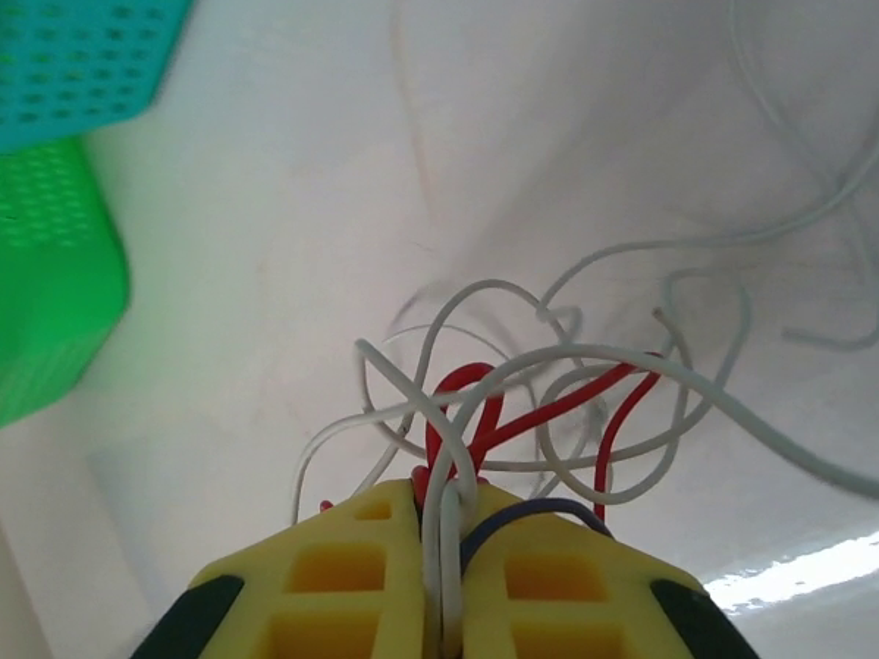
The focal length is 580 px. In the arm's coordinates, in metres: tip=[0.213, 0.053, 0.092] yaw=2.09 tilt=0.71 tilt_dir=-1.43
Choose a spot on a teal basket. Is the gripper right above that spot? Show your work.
Teal basket: pixel (74, 33)
Going straight down, the gripper lands at: (628, 384)
Offset right in the image ≈ -0.203 m
Offset up in the image ≈ 0.108 m
Image right, in the arm's axes = (cos(yaw), sin(yaw)) = (cos(2.09), sin(2.09)) = (-0.496, 0.868)
Image up, in the arm's axes = (-sin(yaw), cos(yaw)) = (-0.868, -0.496)
Move = offset right × image right + offset up × image up = -0.203 × (-0.496, 0.868) + 0.108 × (-0.868, -0.496) = (0.007, -0.230) m
New position = tip + move = (0.213, 0.053) + (0.007, -0.230) = (0.220, -0.177) m
Distance to move = √(0.007² + (-0.230)²) = 0.230 m
Lined up (within 0.02 m)? 0.230 ≥ 0.02, so no
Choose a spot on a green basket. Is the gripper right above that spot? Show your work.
Green basket: pixel (47, 256)
Going straight down, the gripper lands at: (628, 384)
Offset right in the image ≈ -0.296 m
Offset up in the image ≈ 0.014 m
Image right, in the arm's axes = (cos(yaw), sin(yaw)) = (cos(2.09), sin(2.09)) = (-0.496, 0.868)
Image up, in the arm's axes = (-sin(yaw), cos(yaw)) = (-0.868, -0.496)
Move = offset right × image right + offset up × image up = -0.296 × (-0.496, 0.868) + 0.014 × (-0.868, -0.496) = (0.135, -0.264) m
New position = tip + move = (0.213, 0.053) + (0.135, -0.264) = (0.348, -0.211) m
Distance to move = √(0.135² + (-0.264)²) = 0.297 m
Lined up (within 0.02 m)? 0.297 ≥ 0.02, so no
